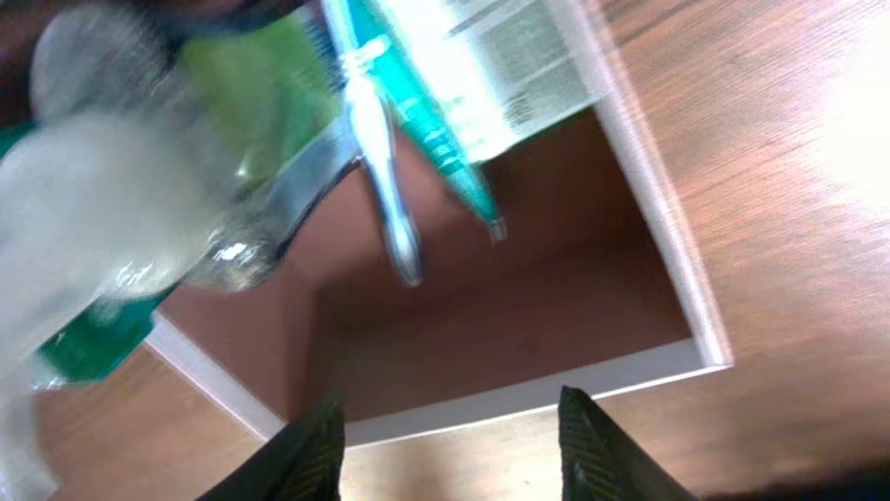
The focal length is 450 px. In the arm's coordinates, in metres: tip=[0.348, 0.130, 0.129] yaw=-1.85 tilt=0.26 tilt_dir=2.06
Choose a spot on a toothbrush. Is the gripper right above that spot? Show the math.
Toothbrush: at (366, 109)
Going straight down, the gripper lands at: (500, 157)
Gap right in the image ≈ -0.052 m
Gap up in the image ≈ 0.026 m
Image right, in the arm's axes = (cos(yaw), sin(yaw)) = (cos(-1.85), sin(-1.85)) = (-0.276, -0.961)
Image up, in the arm's axes = (-sin(yaw), cos(yaw)) = (0.961, -0.276)
Move = gap right × image right + gap up × image up = -0.052 × (-0.276, -0.961) + 0.026 × (0.961, -0.276) = (0.039, 0.043) m
New position = tip + move = (0.348, 0.130) + (0.039, 0.043) = (0.387, 0.173) m
Length of the move = √(0.039² + 0.043²) = 0.058 m
Lined up (within 0.02 m)? 0.058 ≥ 0.02, so no
